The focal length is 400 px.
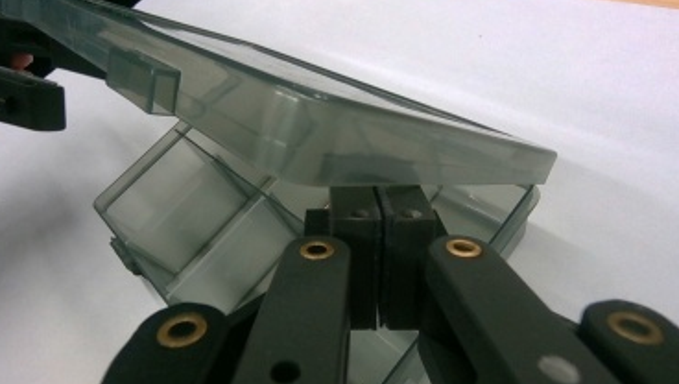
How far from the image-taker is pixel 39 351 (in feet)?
0.772

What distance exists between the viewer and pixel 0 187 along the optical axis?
13.97 inches

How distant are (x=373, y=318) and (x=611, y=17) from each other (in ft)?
0.823

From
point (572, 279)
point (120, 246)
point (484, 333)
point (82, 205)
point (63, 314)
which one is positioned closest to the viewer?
point (484, 333)

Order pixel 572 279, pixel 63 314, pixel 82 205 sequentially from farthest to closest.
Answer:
pixel 82 205, pixel 63 314, pixel 572 279

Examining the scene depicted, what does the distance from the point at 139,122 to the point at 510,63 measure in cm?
29.1

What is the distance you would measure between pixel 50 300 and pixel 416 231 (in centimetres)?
27.6

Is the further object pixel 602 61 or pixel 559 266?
pixel 602 61

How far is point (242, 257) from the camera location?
19.5 centimetres

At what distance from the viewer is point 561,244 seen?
17.5cm

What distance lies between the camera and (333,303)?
0.062 m

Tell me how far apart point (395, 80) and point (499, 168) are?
15.8 centimetres

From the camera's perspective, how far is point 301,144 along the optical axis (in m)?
0.074

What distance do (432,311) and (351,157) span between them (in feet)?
0.109

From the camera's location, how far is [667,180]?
175mm

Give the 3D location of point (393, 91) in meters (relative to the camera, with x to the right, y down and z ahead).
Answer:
(0.035, -0.065, 0.261)

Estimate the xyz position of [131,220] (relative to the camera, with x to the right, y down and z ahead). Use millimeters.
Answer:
(-125, 17, 239)

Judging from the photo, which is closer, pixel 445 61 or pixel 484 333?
pixel 484 333

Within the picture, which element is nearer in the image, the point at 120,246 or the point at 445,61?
the point at 120,246

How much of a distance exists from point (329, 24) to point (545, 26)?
160 millimetres

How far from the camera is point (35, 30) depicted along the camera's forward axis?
226mm

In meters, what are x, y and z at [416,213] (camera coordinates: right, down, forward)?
(0.016, 0.004, 0.082)

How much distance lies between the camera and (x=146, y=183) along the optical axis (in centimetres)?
24.2
